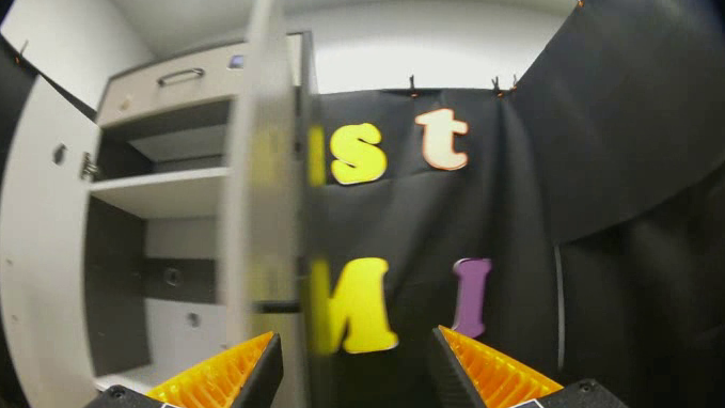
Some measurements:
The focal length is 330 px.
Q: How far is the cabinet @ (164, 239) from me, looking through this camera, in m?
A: 0.715 m, roughly.
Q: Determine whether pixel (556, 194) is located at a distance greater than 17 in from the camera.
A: yes
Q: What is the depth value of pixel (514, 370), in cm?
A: Its depth is about 9.5 cm.
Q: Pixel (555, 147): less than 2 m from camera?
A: yes
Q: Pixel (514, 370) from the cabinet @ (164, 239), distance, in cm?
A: Roughly 84.1 cm in a straight line.
